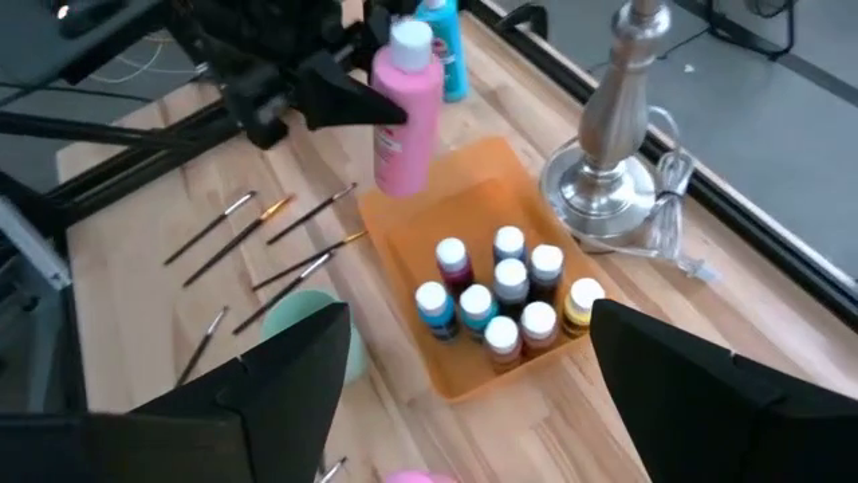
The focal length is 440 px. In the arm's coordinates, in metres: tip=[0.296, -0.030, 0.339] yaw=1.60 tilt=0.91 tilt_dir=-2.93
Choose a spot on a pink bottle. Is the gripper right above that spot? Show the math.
Pink bottle: at (406, 65)
Going straight down, the gripper lands at: (538, 447)
Error right in the image ≈ -0.053 m
Error up in the image ≈ 0.215 m
Image right, in the arm's axes = (cos(yaw), sin(yaw)) = (cos(1.60), sin(1.60)) = (-0.029, 1.000)
Image up, in the arm's axes = (-sin(yaw), cos(yaw)) = (-1.000, -0.029)
Move = error right * image right + error up * image up = -0.053 * (-0.029, 1.000) + 0.215 * (-1.000, -0.029) = (-0.213, -0.059) m
Goal = tip + move = (0.296, -0.030) + (-0.213, -0.059) = (0.083, -0.089) m
Distance to move = sqrt((-0.213)^2 + (-0.059)^2) = 0.221 m
Lined up (within 0.02 m)? 0.221 >= 0.02, so no
